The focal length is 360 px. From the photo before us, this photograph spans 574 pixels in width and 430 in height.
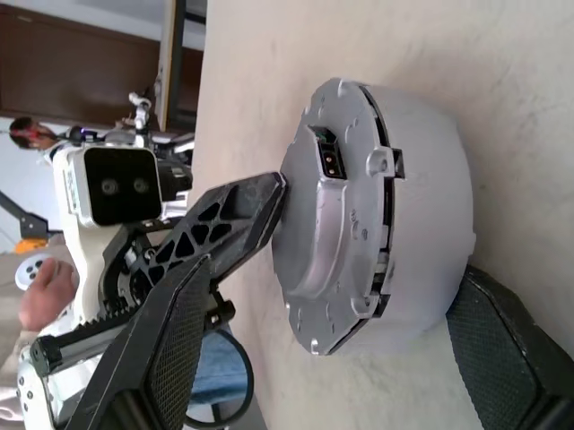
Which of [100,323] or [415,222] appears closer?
[415,222]

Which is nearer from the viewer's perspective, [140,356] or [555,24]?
[140,356]

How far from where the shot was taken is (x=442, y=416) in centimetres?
11.2

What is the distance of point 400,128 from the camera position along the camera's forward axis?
3.37 inches

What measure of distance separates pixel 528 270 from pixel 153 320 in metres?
0.091

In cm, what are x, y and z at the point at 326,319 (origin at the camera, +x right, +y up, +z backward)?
(1.2, -2.9, -9.6)

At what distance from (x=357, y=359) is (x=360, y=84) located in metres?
0.119

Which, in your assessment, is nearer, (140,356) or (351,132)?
(140,356)

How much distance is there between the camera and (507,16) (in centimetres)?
10.1

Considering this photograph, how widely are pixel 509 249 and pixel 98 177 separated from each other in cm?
17.0

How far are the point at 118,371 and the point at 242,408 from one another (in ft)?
0.748

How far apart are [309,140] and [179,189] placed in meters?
0.140

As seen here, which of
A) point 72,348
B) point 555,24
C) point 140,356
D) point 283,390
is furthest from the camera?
point 283,390

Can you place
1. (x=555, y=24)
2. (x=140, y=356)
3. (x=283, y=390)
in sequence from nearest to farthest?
1. (x=140, y=356)
2. (x=555, y=24)
3. (x=283, y=390)

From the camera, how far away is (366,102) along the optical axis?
84 millimetres

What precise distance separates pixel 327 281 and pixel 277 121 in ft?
0.610

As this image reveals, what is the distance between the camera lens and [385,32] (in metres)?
0.152

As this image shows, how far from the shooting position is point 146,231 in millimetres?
173

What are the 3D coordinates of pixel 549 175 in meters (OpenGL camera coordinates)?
(0.067, 0.009, -0.088)

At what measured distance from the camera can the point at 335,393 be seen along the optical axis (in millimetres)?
171

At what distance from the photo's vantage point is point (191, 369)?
0.077 m

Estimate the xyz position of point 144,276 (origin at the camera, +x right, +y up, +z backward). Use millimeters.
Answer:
(-65, -30, -166)

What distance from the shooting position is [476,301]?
0.078m
